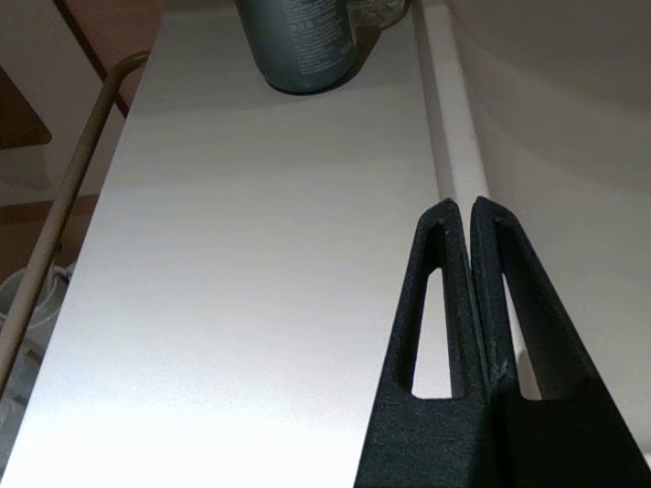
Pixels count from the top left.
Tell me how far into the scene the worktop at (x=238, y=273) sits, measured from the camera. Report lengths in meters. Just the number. 0.348
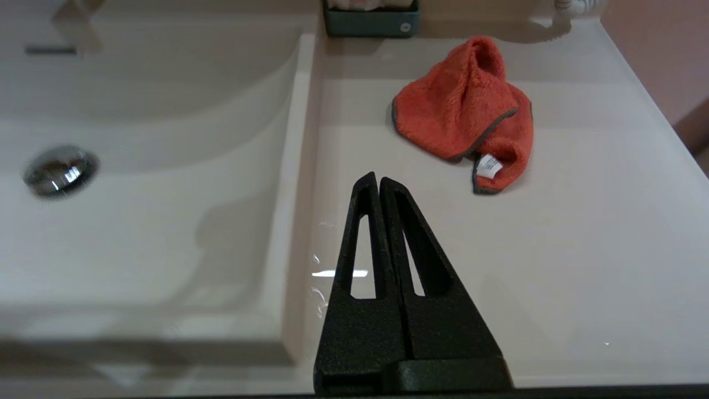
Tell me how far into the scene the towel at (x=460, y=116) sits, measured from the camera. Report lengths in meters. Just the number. 0.320
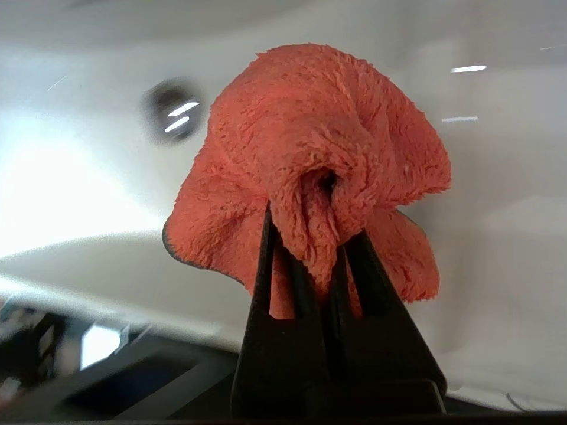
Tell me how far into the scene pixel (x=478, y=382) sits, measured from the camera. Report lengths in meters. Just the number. 0.292
